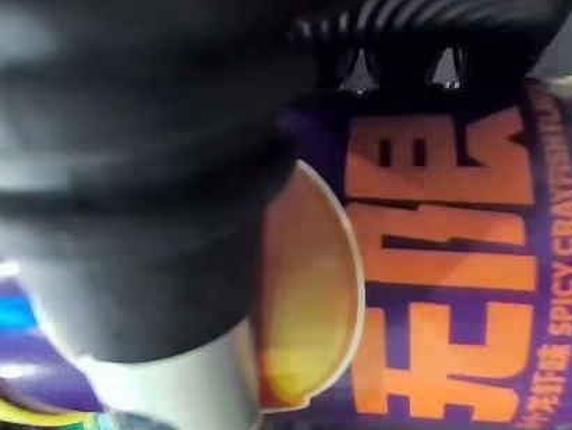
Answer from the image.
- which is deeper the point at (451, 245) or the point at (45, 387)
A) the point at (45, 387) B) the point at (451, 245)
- A
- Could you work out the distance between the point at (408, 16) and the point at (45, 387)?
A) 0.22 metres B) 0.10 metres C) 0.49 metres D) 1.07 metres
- B
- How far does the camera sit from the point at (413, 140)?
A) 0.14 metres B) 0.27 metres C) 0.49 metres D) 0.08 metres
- D
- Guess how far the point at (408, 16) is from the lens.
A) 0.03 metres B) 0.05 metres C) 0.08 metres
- C
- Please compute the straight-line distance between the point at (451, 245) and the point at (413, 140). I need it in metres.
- 0.02 metres.
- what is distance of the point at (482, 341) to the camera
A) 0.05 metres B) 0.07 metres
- B
